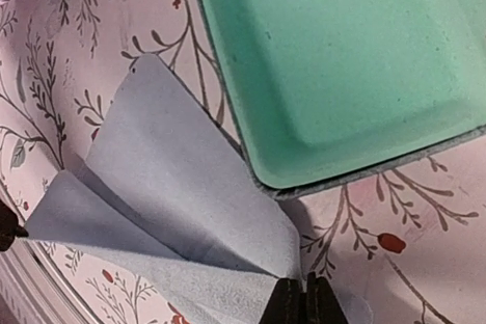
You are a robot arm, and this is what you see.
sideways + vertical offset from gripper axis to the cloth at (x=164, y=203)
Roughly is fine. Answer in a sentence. The end effector points straight at the cloth after shifting 5 cm to the left and 0 cm up.
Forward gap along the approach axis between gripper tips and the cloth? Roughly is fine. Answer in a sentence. Counting only the direction the gripper points, the cloth is ahead of the jaw tips by 3 cm.
